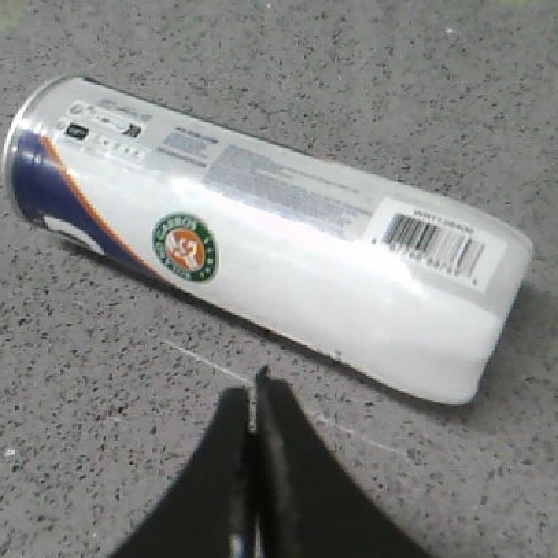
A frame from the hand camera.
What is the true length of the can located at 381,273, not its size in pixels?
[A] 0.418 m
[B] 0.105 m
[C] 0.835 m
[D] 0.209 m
D
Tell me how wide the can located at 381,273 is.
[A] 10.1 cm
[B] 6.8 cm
B
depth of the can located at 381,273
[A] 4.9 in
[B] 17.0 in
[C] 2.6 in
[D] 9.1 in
D
